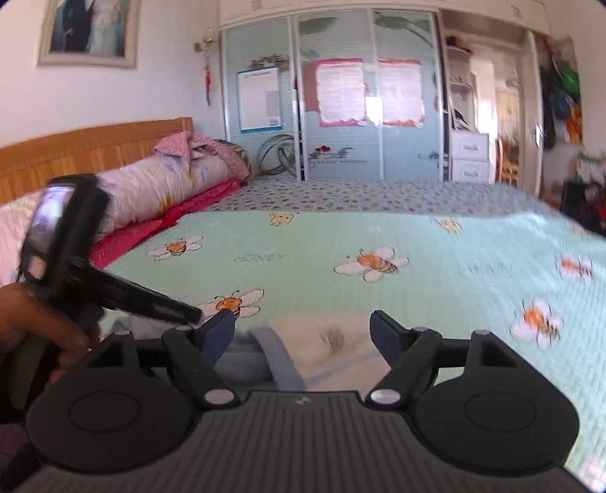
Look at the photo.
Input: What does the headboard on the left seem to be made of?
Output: The headboard seems to be made of wood.
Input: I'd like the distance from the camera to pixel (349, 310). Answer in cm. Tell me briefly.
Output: About 46 centimetres from the camera.
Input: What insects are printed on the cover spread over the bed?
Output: cartoon bees
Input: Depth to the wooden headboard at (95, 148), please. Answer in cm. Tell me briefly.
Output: Estimated at 101 centimetres.
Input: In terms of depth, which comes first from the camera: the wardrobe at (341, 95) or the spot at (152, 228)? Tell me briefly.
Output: The spot at (152, 228).
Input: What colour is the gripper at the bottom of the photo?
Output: The gripper is black.
